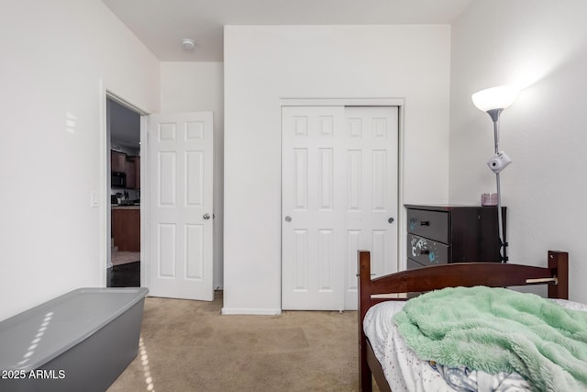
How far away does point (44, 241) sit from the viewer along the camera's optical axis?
156cm

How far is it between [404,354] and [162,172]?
2793 millimetres

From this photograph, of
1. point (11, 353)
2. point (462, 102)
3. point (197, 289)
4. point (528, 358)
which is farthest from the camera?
point (197, 289)

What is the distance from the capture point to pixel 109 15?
214cm

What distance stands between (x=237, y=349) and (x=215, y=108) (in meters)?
2.50

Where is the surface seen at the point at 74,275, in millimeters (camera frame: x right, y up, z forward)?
(-1559, -569, 1788)

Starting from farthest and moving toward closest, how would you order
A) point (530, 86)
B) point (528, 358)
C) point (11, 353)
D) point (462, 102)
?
point (462, 102), point (530, 86), point (11, 353), point (528, 358)

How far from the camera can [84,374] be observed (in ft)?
4.20

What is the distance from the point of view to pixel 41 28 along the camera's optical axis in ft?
5.04

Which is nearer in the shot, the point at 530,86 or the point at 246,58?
the point at 530,86

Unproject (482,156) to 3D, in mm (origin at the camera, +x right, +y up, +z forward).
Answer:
(1451, 302, 1922)

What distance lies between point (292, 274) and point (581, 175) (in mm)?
2068

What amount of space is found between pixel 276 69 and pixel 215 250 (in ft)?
6.81

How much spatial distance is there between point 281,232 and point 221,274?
1.10 meters

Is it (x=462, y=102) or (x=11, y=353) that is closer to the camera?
(x=11, y=353)

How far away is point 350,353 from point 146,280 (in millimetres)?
2290

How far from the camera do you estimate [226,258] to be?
2398 mm

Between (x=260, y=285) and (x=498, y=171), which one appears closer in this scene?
(x=498, y=171)

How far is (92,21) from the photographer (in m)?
1.94

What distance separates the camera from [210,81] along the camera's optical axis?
2.99m

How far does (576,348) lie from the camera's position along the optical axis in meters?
0.64

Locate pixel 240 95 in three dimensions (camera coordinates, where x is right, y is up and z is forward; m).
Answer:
(-0.50, 0.95, 2.38)

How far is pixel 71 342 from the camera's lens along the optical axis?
3.85 feet
